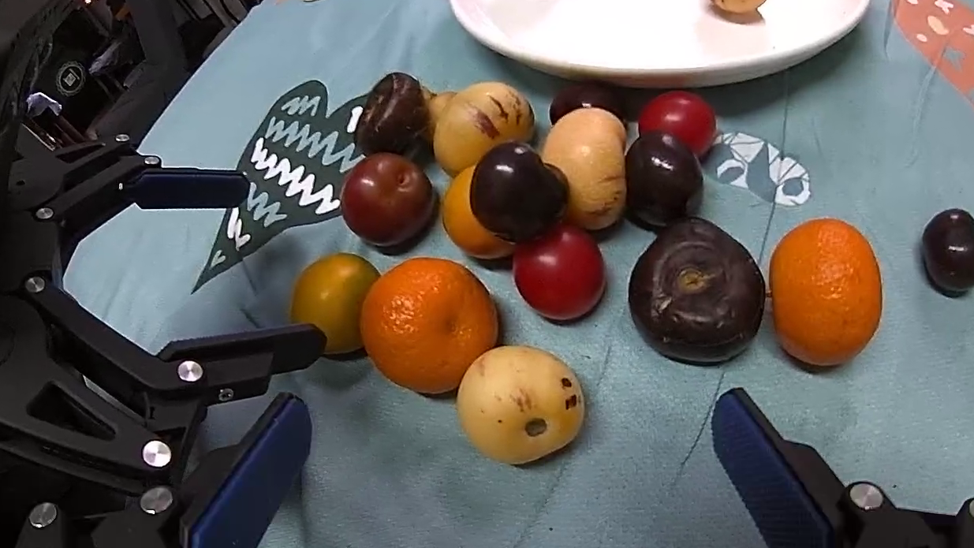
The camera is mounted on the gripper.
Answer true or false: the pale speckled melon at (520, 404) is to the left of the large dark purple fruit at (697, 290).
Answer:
true
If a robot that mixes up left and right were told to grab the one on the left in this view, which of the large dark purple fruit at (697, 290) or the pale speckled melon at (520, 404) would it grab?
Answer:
the large dark purple fruit
